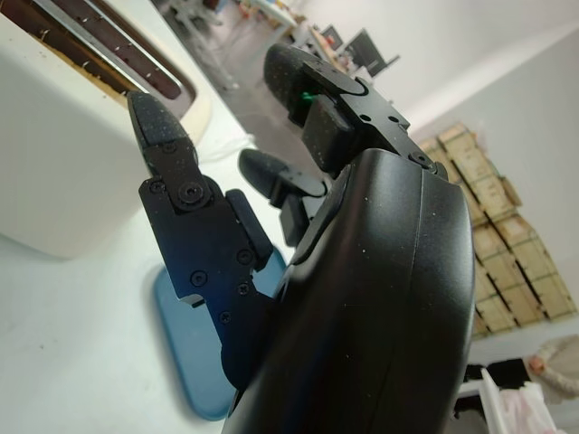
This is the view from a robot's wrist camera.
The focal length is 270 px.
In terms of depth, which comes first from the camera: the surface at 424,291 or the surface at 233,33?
The surface at 424,291
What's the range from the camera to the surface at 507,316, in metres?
Approx. 3.13 m
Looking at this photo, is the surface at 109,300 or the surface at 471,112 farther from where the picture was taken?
The surface at 471,112
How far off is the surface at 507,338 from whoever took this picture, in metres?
Approx. 3.13 m
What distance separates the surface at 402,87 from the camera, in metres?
Approx. 3.24 m
